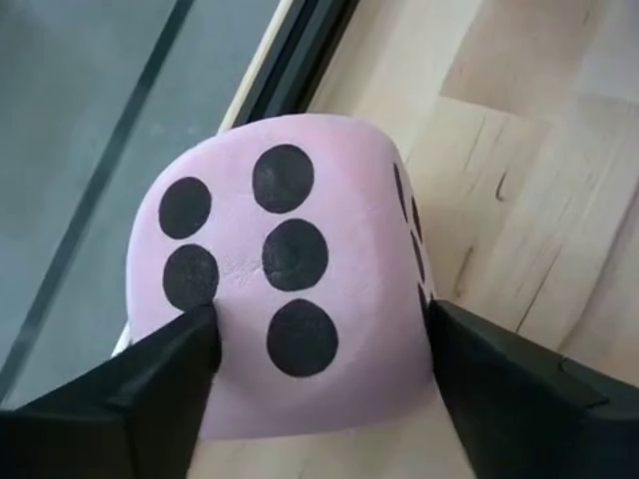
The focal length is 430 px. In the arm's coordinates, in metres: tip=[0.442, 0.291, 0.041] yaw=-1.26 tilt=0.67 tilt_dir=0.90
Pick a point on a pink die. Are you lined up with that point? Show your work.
Pink die: pixel (277, 232)
Spot straight below the gripper: (326, 318)
Offset right in the picture ≈ -0.006 m
Offset up in the picture ≈ 0.020 m
Picture right, in the arm's axes = (cos(yaw), sin(yaw)) = (cos(-1.26), sin(-1.26)) = (0.306, -0.952)
Picture up, in the arm's axes = (-sin(yaw), cos(yaw)) = (0.952, 0.306)
Move = offset right · picture right + offset up · picture up = -0.006 · (0.306, -0.952) + 0.020 · (0.952, 0.306) = (0.017, 0.012) m
New position = tip + move = (0.442, 0.291) + (0.017, 0.012) = (0.459, 0.303) m
Length of the move = √(0.017² + 0.012²) = 0.021 m
Lined up (within 0.02 m)? 0.021 ≥ 0.02, so no
